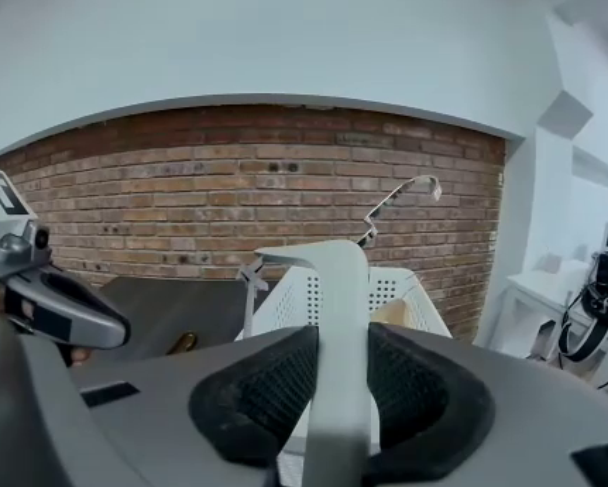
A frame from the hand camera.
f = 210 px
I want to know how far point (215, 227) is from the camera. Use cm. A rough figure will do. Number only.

83

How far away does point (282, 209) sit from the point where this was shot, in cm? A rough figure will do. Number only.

81

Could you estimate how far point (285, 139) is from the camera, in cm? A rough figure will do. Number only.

74

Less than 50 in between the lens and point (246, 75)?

yes

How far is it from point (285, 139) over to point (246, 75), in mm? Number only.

261

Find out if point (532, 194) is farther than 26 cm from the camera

yes

